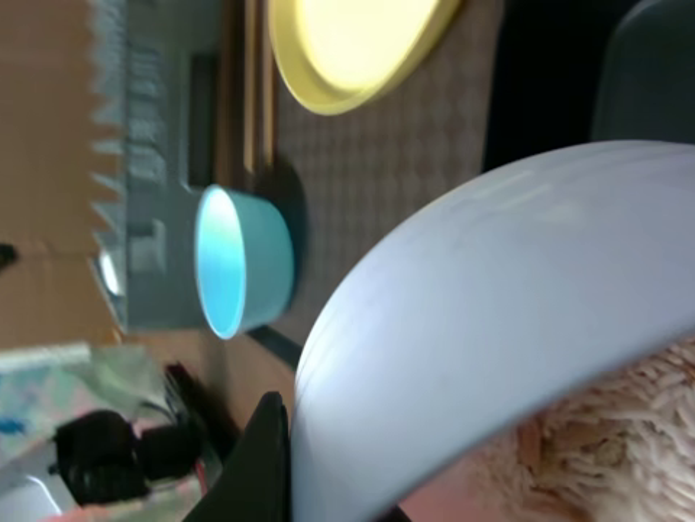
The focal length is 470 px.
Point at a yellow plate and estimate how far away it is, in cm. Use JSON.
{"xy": [351, 44], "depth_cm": 27.8}
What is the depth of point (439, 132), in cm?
22.0
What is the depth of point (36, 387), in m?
0.985
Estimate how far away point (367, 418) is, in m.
0.065
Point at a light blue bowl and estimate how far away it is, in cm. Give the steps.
Position in the image: (243, 255)
Edge pixels: (244, 195), (244, 329)
Size in pixels = 329 - 195 = 134 px
Actual size ~ 10.0 cm
Depth = focal length * actual size / size in pixels = 470 * 10.0 / 134 = 35.1 cm
